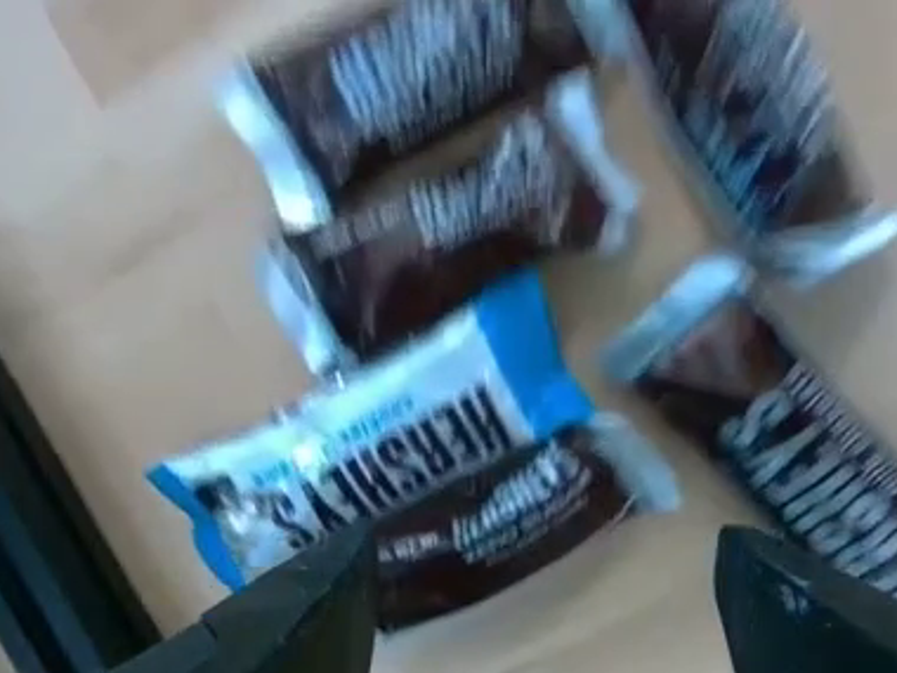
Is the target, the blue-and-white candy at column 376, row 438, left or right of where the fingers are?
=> Pretty sure it's left.
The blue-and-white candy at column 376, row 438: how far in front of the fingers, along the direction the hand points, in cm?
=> The blue-and-white candy at column 376, row 438 is 4.5 cm ahead.
